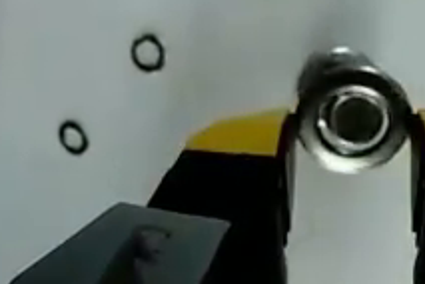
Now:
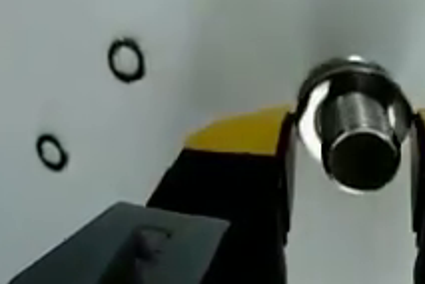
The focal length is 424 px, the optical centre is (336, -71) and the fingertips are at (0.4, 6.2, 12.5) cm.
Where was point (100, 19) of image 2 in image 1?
[120, 16]
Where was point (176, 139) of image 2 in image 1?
[182, 134]
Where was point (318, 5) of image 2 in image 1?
[317, 7]
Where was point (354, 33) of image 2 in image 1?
[346, 33]
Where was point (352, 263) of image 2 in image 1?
[350, 258]
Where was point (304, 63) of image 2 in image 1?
[302, 59]
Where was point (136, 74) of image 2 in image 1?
[156, 65]
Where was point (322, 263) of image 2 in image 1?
[320, 258]
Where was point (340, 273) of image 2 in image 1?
[338, 268]
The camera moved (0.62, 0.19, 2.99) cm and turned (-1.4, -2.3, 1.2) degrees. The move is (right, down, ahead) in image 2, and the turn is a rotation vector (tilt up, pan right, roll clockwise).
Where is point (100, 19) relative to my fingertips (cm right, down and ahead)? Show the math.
Same point in image 1: (120, 16)
Lens distortion: too large to triangulate
Depth by eye ≈ 15.6 cm
Right of the camera ≈ -9.9 cm
Down from the camera ≈ 3.8 cm
Offset = (right, down, depth) - fingertips = (-9.9, 3.8, 15.6) - (0.4, 6.2, 12.5) = (-10.3, -2.4, 3.1) cm
Between the fingers? no
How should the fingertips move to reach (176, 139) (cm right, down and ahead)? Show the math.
Same point in image 1: (182, 134)
Lens distortion: too large to triangulate
Depth by eye ≈ 14.8 cm
Right of the camera ≈ -6.5 cm
Down from the camera ≈ 8.5 cm
Offset = (right, down, depth) - fingertips = (-6.5, 8.5, 14.8) - (0.4, 6.2, 12.5) = (-6.9, 2.3, 2.3) cm
Between the fingers? no
